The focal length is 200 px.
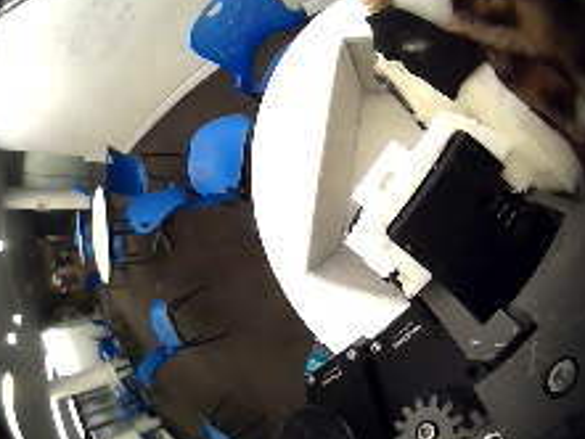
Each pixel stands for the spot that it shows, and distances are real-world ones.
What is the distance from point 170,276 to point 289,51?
2.587 metres

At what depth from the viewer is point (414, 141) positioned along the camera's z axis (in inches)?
11.79

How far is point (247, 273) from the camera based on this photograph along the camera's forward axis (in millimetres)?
1594

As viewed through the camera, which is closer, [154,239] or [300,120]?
[300,120]

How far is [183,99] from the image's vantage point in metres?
2.049

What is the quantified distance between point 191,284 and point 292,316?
121.9 cm

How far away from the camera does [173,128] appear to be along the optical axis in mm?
2144

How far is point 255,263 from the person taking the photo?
155.5 centimetres

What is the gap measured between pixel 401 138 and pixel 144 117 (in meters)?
3.350

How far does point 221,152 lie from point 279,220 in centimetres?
73.4

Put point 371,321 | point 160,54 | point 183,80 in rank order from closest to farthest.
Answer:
point 371,321, point 160,54, point 183,80

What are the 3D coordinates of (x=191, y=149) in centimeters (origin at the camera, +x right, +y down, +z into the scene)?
(-61.0, -41.7, 108.7)

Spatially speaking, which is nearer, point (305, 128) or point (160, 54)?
point (305, 128)

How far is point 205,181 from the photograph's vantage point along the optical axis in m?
1.027

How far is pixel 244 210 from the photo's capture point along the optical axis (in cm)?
159.1

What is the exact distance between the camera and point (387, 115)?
0.317 m

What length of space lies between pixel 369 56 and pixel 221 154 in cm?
90.8

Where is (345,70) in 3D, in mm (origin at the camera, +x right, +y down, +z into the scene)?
(74, -213, 233)

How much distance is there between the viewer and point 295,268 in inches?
17.04

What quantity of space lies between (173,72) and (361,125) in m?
2.499

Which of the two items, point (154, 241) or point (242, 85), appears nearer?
point (242, 85)

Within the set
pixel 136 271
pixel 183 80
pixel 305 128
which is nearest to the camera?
pixel 305 128

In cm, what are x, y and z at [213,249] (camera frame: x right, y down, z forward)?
(-73.7, 28.6, 177.9)
